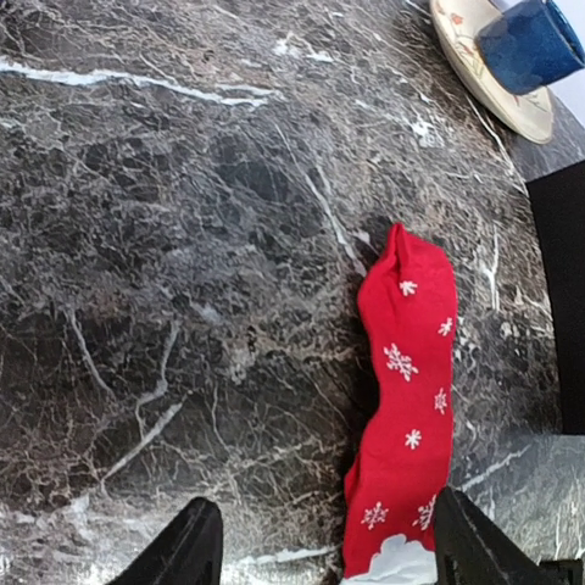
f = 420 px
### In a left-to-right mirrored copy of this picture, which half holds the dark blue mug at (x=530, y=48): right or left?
left

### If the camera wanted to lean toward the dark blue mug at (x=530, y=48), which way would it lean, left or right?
right

